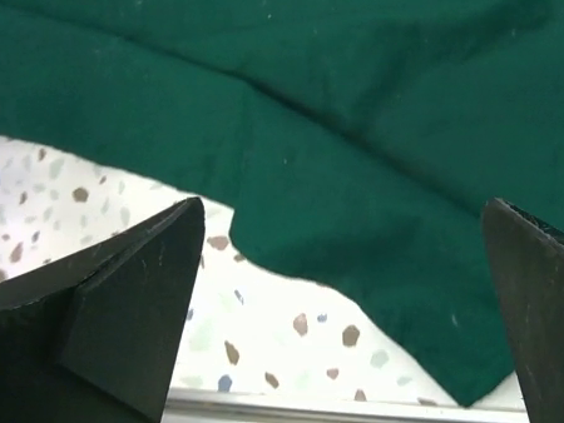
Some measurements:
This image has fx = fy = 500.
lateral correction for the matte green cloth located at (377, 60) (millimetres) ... 22 right
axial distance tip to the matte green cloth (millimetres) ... 184
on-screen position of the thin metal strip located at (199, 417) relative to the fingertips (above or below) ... below
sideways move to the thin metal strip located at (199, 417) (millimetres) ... 115 left
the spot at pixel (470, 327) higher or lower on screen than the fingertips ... lower
